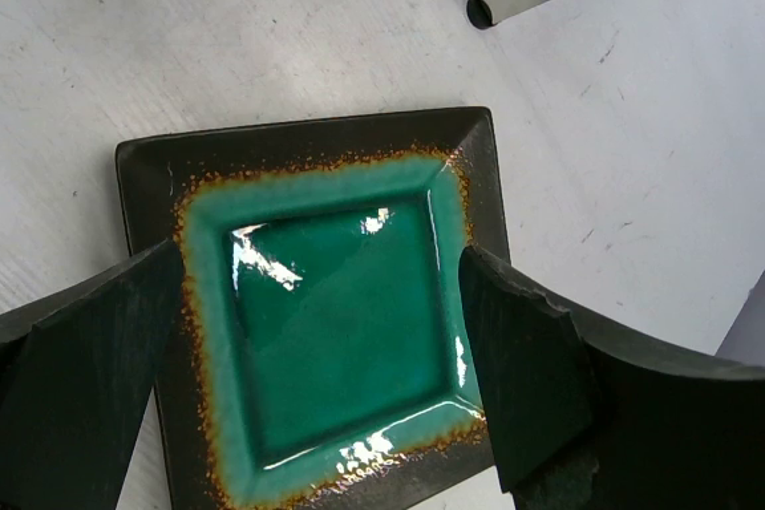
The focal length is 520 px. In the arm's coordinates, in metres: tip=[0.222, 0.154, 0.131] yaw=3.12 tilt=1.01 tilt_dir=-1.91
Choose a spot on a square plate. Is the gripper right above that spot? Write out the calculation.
Square plate: pixel (318, 387)
Where the gripper would land: (227, 243)
Gap right in the image ≈ 0.049 m
Gap up in the image ≈ -0.074 m
Image right, in the arm's axes = (cos(yaw), sin(yaw)) = (cos(3.12), sin(3.12)) = (-1.000, 0.022)
Image up, in the arm's axes = (-sin(yaw), cos(yaw)) = (-0.022, -1.000)
Move = gap right · image right + gap up · image up = 0.049 · (-1.000, 0.022) + (-0.074) · (-0.022, -1.000) = (-0.047, 0.075) m
Target = tip + move = (0.222, 0.154) + (-0.047, 0.075) = (0.175, 0.229) m
Length of the move = √((-0.047)² + 0.075²) = 0.089 m
Lined up (within 0.02 m)? 0.089 ≥ 0.02, so no
